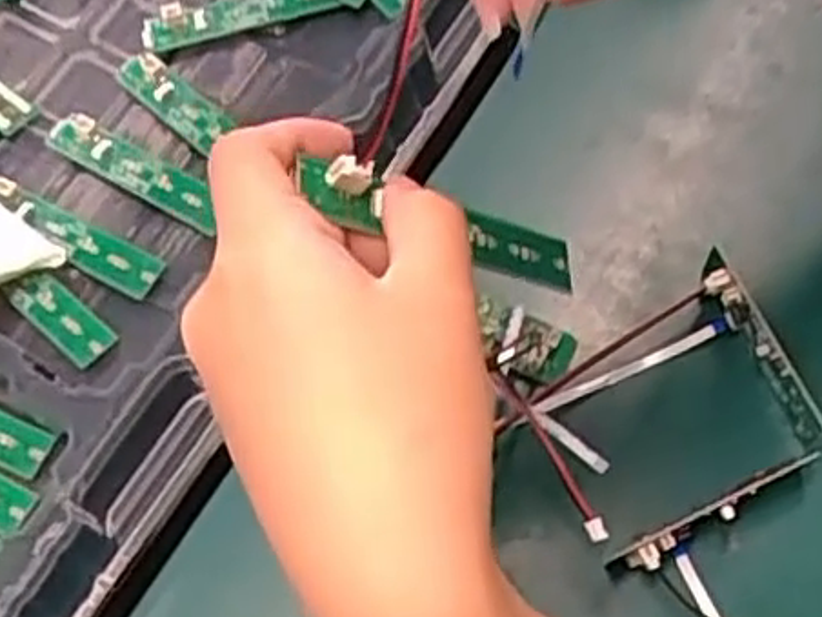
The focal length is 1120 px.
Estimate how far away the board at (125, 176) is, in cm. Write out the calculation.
Edge pixels: (52, 125), (213, 214)
Real size ~ 7.2 cm
Apparent size = sqrt((213 - 52)**2 + (214 - 125)**2) = 184 px
Depth = focal length * real size / apparent size = 1120 * 7.2 / 184 = 43.8 cm
